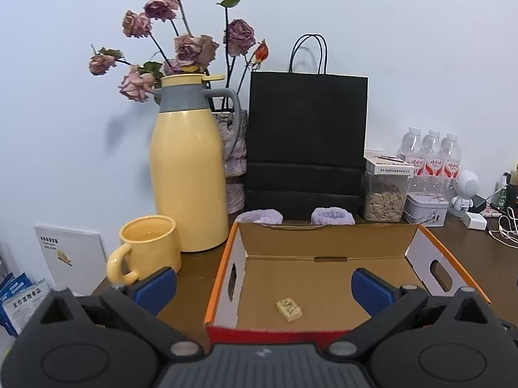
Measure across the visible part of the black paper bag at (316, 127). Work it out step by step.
Real span ≈ 24.9 cm
Endpoints: (248, 125), (365, 129)
Apparent span = √((365 − 248)² + (129 − 125)²) = 117 px
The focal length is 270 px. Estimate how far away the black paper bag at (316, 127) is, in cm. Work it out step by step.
Distance = focal length × real span ÷ apparent span = 270 × 24.9 ÷ 117 = 57.5 cm
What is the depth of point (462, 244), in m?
0.488
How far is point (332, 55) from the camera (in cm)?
57.3
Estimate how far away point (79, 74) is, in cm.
62.4
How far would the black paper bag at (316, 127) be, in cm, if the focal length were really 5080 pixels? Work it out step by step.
Distance = focal length × real span ÷ apparent span = 5080 × 24.9 ÷ 117 = 1081.1 cm
